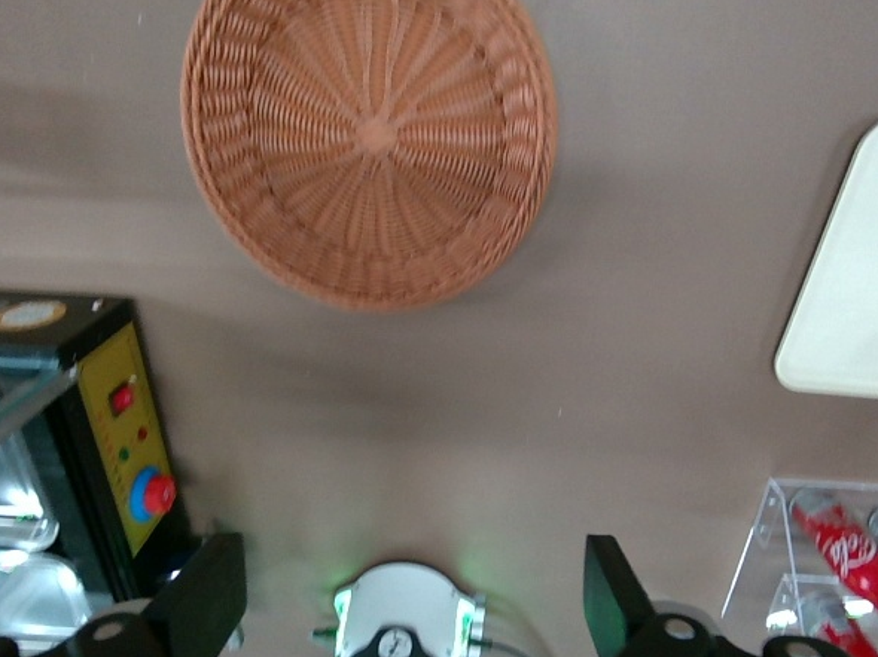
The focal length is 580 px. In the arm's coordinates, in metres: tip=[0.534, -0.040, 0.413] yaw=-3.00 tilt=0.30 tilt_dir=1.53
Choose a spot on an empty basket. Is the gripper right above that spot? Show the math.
Empty basket: pixel (372, 141)
Going straight down, the gripper lands at: (468, 221)
Offset right in the image: about -0.082 m
Offset up in the image: about 0.068 m
Image right, in the arm's axes = (cos(yaw), sin(yaw)) = (cos(-3.00), sin(-3.00)) = (-0.990, -0.141)
Image up, in the arm's axes = (-sin(yaw), cos(yaw)) = (0.141, -0.990)
Move = offset right * image right + offset up * image up = -0.082 * (-0.990, -0.141) + 0.068 * (0.141, -0.990) = (0.091, -0.056) m
New position = tip + move = (0.534, -0.040) + (0.091, -0.056) = (0.625, -0.096) m
Length of the move = sqrt(0.091^2 + (-0.056)^2) = 0.107 m
Lined up (within 0.02 m)? 0.107 >= 0.02, so no
